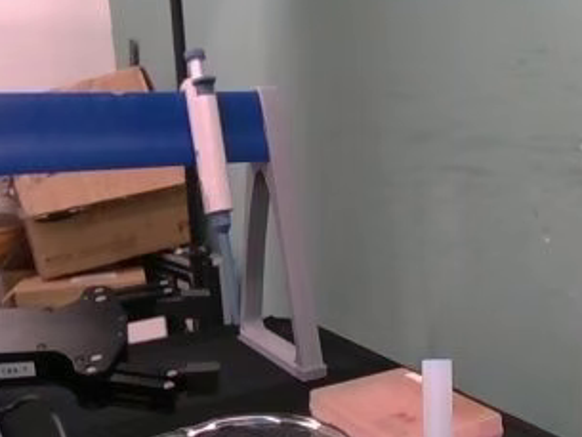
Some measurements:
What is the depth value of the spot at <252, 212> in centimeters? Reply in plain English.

Roughly 78 centimeters.

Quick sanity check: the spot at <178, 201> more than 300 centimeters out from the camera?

no

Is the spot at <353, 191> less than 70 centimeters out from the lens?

no

